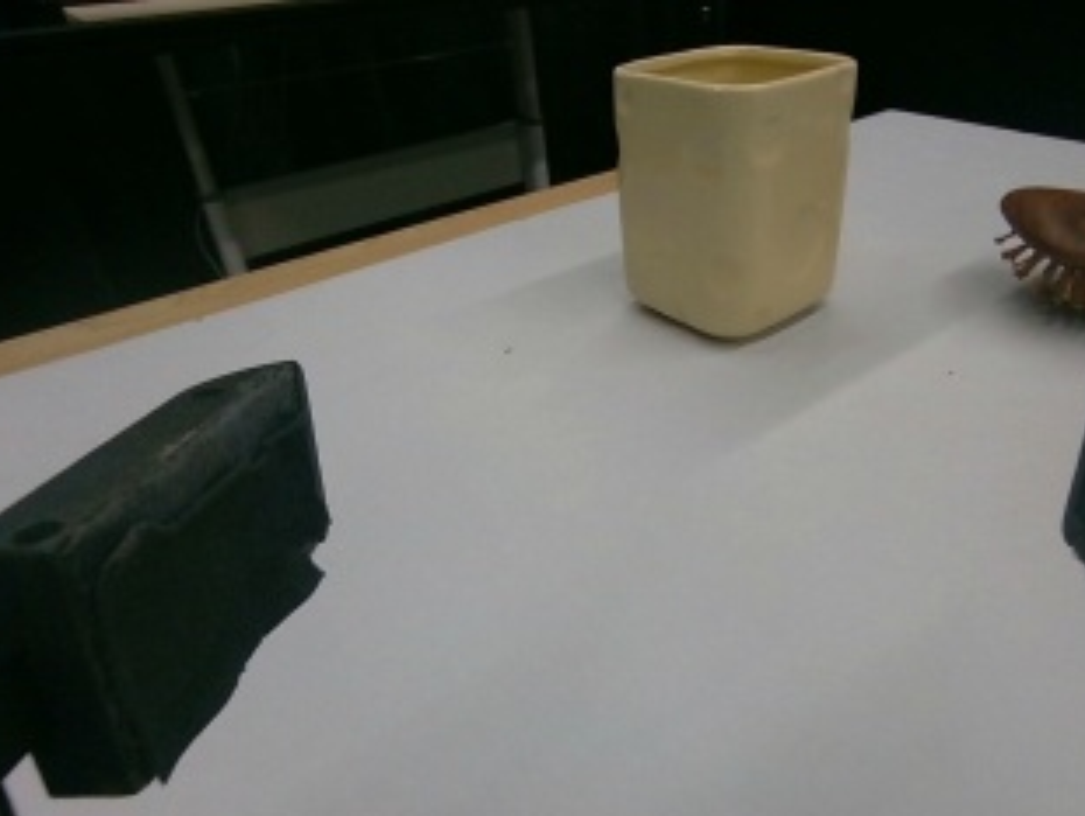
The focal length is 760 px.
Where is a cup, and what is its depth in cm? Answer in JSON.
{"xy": [729, 113], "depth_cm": 28.3}
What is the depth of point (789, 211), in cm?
31.5
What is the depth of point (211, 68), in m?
1.477
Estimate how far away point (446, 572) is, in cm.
23.4
